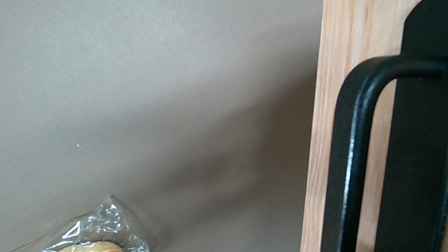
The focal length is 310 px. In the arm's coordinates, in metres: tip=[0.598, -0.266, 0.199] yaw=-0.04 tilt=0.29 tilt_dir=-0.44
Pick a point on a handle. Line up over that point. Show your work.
Handle: pixel (347, 194)
Going straight down, the gripper lands at: (194, 151)
Offset right in the image ≈ 0.023 m
Offset up in the image ≈ 0.058 m (as if seen from straight overhead; perspective puts the point's pixel below the landing spot)
Image right, in the arm's axes = (cos(yaw), sin(yaw)) = (cos(-0.04), sin(-0.04)) = (0.999, -0.040)
Image up, in the arm's axes = (-sin(yaw), cos(yaw)) = (0.040, 0.999)
Move = offset right × image right + offset up × image up = 0.023 × (0.999, -0.040) + 0.058 × (0.040, 0.999) = (0.025, 0.057) m
New position = tip + move = (0.598, -0.266) + (0.025, 0.057) = (0.623, -0.209) m
Length of the move = √(0.025² + 0.057²) = 0.062 m
Lined up before moving (within 0.02 m)? 0.062 ≥ 0.02, so no
